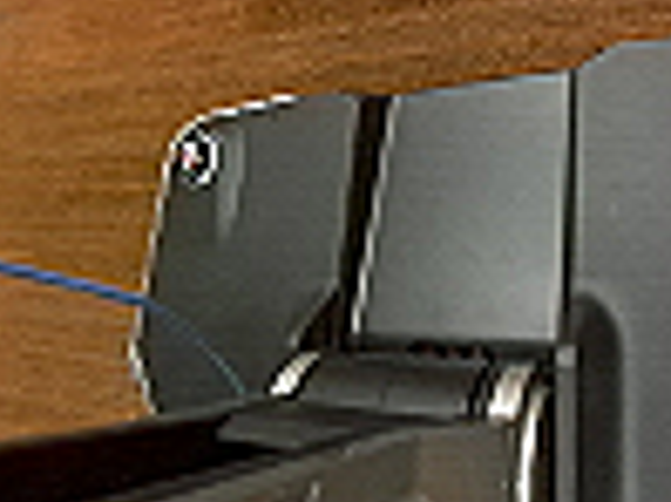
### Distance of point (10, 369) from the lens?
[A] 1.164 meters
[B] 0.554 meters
[A]

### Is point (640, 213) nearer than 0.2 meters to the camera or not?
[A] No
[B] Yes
[A]

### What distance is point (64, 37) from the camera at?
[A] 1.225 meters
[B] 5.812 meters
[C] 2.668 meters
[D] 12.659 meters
[A]

